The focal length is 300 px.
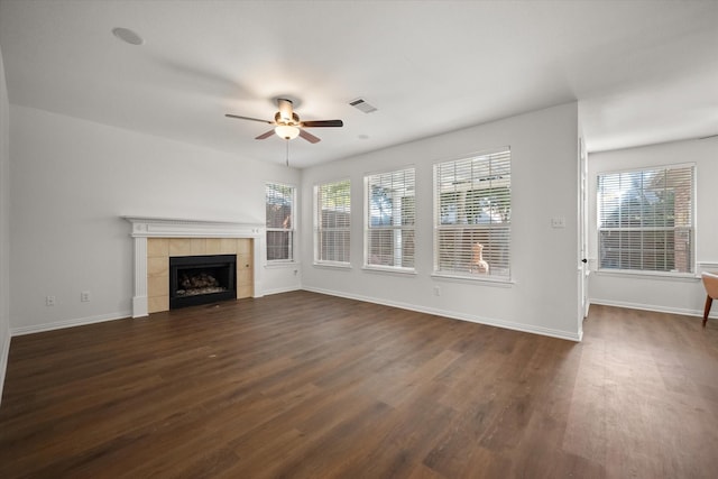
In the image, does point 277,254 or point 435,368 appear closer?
point 435,368

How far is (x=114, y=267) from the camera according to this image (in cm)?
443

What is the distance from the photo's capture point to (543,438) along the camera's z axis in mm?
1810

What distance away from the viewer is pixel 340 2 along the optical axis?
6.76 ft

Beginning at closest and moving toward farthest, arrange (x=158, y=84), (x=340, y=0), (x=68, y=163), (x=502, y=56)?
(x=340, y=0) < (x=502, y=56) < (x=158, y=84) < (x=68, y=163)

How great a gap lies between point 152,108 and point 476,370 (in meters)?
4.78

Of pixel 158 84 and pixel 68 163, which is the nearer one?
pixel 158 84

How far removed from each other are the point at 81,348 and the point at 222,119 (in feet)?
10.5

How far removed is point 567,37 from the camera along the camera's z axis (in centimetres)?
238

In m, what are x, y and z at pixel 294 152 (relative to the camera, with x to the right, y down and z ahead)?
(-1.23, -1.66, 5.62)

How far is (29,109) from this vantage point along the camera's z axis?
3.77 m

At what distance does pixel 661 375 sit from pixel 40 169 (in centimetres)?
730

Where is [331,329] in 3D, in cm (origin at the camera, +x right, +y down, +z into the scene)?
(-36, 119, 392)

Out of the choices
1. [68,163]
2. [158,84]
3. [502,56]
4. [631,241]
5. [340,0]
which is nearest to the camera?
[340,0]

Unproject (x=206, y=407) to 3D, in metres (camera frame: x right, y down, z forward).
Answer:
(-1.09, 1.20, 2.12)

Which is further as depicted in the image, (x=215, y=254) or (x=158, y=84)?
(x=215, y=254)

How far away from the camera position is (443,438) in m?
1.81

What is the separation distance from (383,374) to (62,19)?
3783 mm

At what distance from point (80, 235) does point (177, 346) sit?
242cm

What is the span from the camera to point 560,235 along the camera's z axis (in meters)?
3.62

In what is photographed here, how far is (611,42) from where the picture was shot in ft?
7.98

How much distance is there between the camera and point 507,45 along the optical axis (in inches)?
98.0

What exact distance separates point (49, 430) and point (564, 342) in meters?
4.63
